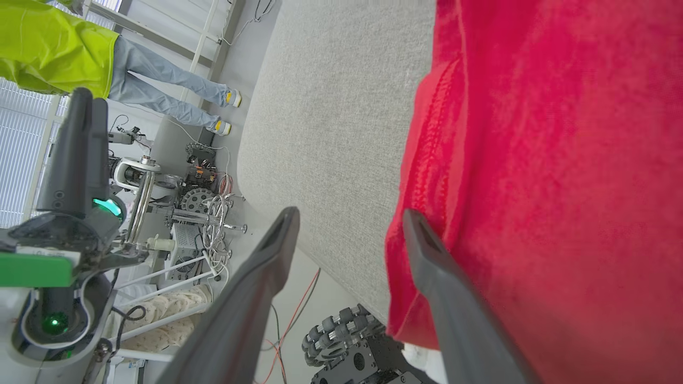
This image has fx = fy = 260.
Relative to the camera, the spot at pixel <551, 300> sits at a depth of 3.7 inches.
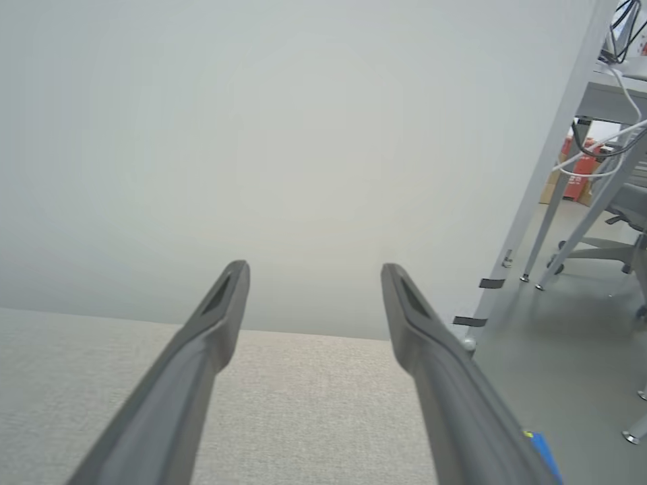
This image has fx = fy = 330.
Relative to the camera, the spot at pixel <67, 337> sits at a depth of 15.2 inches.
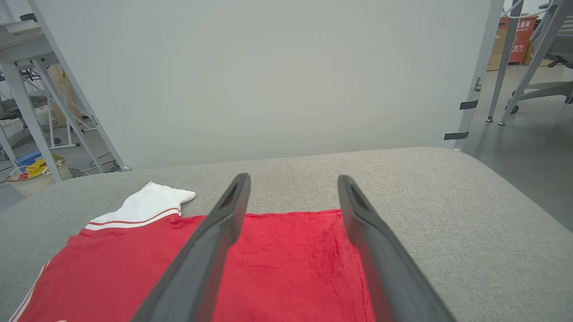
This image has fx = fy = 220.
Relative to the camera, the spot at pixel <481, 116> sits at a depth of 58.5 inches.
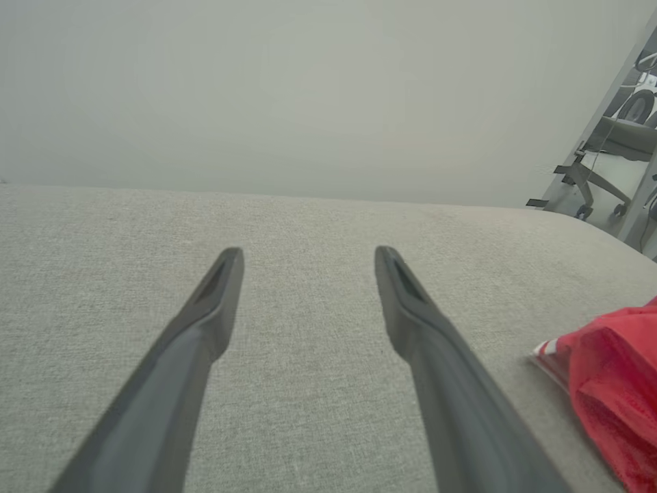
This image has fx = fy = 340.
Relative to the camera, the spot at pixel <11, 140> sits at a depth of 19.0 inches.
